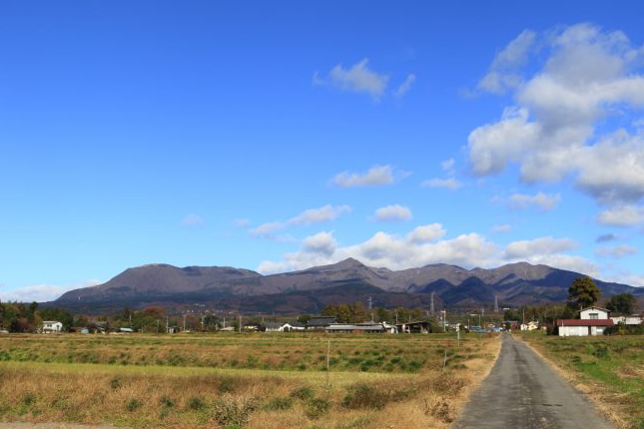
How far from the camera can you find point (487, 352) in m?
67.8

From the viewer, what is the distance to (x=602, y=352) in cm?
6179

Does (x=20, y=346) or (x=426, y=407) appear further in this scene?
(x=20, y=346)

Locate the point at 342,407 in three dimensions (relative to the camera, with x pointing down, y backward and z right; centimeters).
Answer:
(803, -2464, 87)

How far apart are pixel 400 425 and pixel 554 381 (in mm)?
22075

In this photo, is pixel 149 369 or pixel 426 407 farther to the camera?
pixel 149 369

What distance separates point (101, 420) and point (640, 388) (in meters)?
26.5

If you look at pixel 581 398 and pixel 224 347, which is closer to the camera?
pixel 581 398

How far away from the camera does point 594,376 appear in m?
38.1

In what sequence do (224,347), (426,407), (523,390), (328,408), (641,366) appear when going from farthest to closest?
1. (224,347)
2. (641,366)
3. (523,390)
4. (328,408)
5. (426,407)

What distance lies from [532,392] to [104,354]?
49.5 meters

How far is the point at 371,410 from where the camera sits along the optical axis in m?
22.7

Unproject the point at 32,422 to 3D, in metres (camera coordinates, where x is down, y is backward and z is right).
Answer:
(9.13, -26.19, -12.69)

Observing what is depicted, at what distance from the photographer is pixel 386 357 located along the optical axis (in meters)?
60.1

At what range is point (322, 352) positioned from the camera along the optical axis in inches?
2657

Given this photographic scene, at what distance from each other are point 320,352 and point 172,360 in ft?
55.6

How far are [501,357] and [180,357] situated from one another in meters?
32.4

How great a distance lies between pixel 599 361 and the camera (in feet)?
172

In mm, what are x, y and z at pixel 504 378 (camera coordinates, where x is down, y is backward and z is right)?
(10266, -36924, 11421)

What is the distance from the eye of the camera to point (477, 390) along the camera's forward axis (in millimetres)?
30473

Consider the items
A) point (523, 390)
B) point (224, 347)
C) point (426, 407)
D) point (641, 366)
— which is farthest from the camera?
point (224, 347)

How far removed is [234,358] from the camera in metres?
58.1

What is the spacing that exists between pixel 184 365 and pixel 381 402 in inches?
1389
